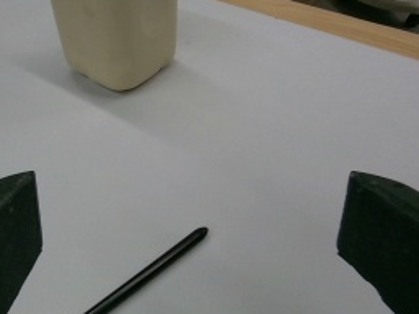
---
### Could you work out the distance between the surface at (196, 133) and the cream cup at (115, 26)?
The straight-line distance between the surface at (196, 133) and the cream cup at (115, 26) is 3.8 inches.

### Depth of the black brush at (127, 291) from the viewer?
The distance between the lens and the black brush at (127, 291) is 7.0 inches.

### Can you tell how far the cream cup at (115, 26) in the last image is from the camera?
The camera's distance to the cream cup at (115, 26) in the last image comes out to 9.5 inches.

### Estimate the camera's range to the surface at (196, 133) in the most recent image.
The camera is separated from the surface at (196, 133) in the most recent image by 10.5 inches.

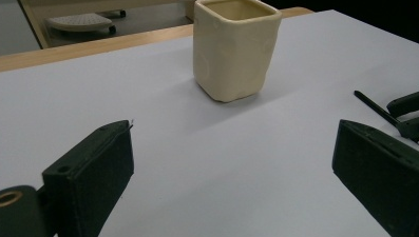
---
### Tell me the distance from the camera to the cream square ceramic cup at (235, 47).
The z-distance from the camera to the cream square ceramic cup at (235, 47) is 9.3 inches.

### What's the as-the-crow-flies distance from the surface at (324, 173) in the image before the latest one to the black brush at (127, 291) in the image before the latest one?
The surface at (324, 173) in the image before the latest one and the black brush at (127, 291) in the image before the latest one sit about 5.9 inches from each other.

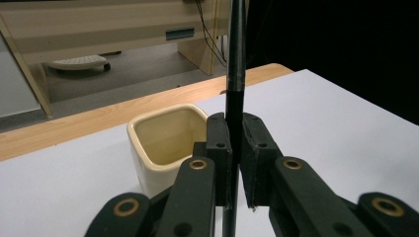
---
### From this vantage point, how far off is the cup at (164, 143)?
In camera coordinates, the cup at (164, 143) has a depth of 10.1 inches.

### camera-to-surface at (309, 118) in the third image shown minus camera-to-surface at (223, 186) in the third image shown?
Depth-wise, the surface at (309, 118) in the third image shown exceeds the surface at (223, 186) in the third image shown by 13.2 inches.

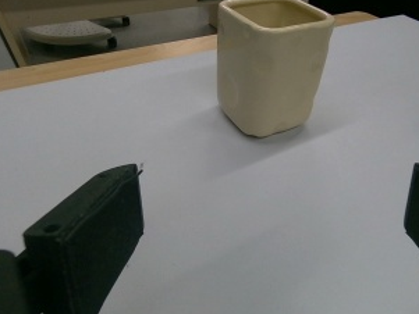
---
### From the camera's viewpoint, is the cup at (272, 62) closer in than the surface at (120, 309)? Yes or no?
No

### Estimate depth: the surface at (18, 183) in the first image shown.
The camera is separated from the surface at (18, 183) in the first image shown by 3.1 inches.

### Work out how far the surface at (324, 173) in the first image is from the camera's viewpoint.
The distance from the camera to the surface at (324, 173) in the first image is 9.9 inches.

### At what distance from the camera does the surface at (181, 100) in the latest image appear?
The range from the camera to the surface at (181, 100) in the latest image is 13.4 inches.

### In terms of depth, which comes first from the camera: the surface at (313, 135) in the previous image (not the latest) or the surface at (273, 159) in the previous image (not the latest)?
From the camera's viewpoint, the closer of the surface at (313, 135) in the previous image (not the latest) and the surface at (273, 159) in the previous image (not the latest) is the surface at (273, 159) in the previous image (not the latest).

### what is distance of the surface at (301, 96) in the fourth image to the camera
The camera depth at the surface at (301, 96) in the fourth image is 10.5 inches.

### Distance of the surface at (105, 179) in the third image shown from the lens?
The surface at (105, 179) in the third image shown lies at roughly 11.1 inches from the camera.

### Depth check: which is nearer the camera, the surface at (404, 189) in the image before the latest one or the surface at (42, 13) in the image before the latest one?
Of the surface at (404, 189) in the image before the latest one and the surface at (42, 13) in the image before the latest one, the camera is closer to the surface at (404, 189) in the image before the latest one.

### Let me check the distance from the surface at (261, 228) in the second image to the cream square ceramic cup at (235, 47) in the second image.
The vector from the surface at (261, 228) in the second image to the cream square ceramic cup at (235, 47) in the second image has a length of 6.7 inches.

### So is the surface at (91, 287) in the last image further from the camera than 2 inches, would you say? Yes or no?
Yes

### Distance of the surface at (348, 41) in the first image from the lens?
The surface at (348, 41) in the first image appears at a camera distance of 14.7 inches.

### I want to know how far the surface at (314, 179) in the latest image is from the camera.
The surface at (314, 179) in the latest image has a depth from the camera of 9.9 inches.

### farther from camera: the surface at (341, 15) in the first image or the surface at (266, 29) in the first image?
Of the surface at (341, 15) in the first image and the surface at (266, 29) in the first image, the more remote from the camera is the surface at (341, 15) in the first image.

